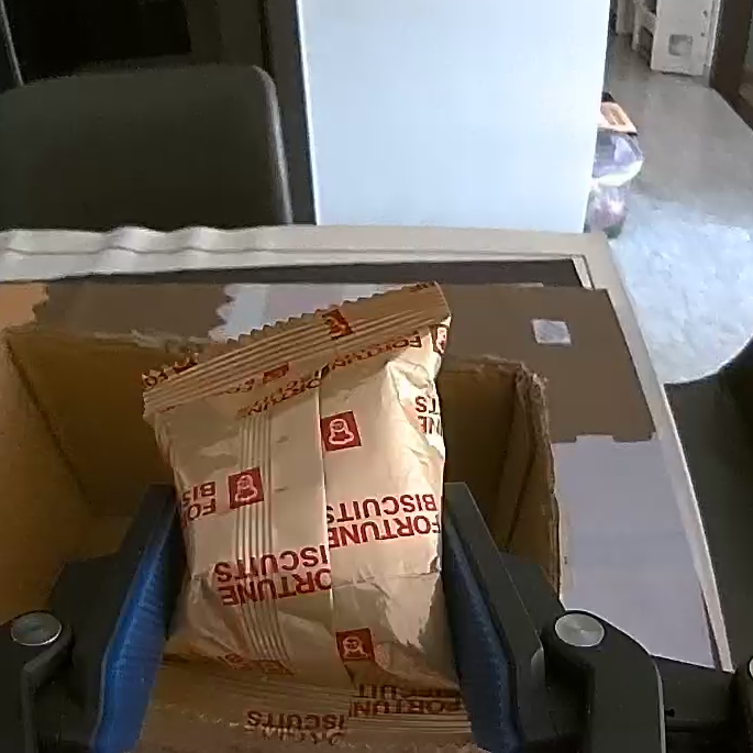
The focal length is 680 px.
Q: Measure the width of the tan bag seen at column 298, row 436 from the image. Answer in cm. Return JSON.
A: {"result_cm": 4}
Q: So which is further, the tan bag seen at column 298, row 436 or the cardboard box seen at column 42, row 462? Return JSON.
A: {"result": "cardboard box"}
